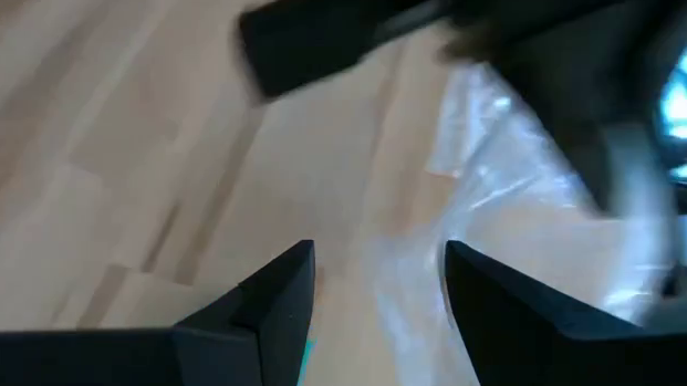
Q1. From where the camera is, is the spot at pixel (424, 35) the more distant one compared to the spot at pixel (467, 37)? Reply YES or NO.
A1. YES

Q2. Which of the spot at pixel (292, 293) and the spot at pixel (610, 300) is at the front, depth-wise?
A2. spot at pixel (292, 293)

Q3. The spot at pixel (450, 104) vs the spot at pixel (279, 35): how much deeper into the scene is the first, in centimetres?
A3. 25.5

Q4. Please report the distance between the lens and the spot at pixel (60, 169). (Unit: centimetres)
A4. 19.4

